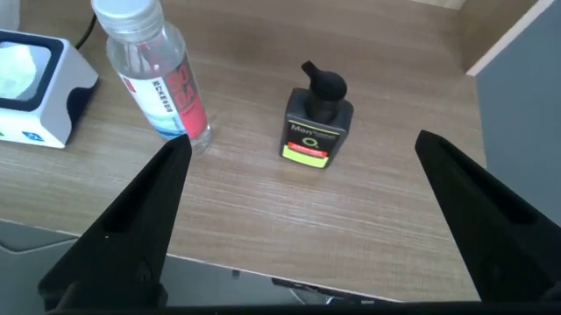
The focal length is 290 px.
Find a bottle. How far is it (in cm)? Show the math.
Location: (146, 51)
Opposite edges: (124, 83), (189, 64)
Size in pixels = √((189 − 124)² + (83 − 64)²) = 68 px
True size ≈ 5.2 cm
Distance = focal length × true size ÷ size in pixels = 290 × 5.2 ÷ 68 = 22.2 cm
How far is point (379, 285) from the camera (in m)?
0.313
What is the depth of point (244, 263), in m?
0.313
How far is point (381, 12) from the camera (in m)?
0.477
